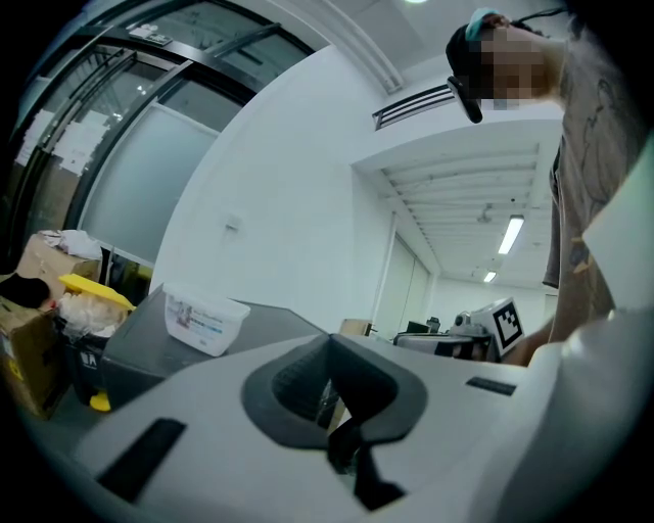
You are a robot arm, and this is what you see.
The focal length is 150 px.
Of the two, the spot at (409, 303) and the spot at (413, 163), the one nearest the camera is the spot at (413, 163).
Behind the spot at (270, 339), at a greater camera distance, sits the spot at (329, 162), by 0.98 m.
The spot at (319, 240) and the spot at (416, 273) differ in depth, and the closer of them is the spot at (319, 240).
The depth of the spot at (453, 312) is 4.00 m.
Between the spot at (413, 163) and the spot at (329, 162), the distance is 1.02 m.
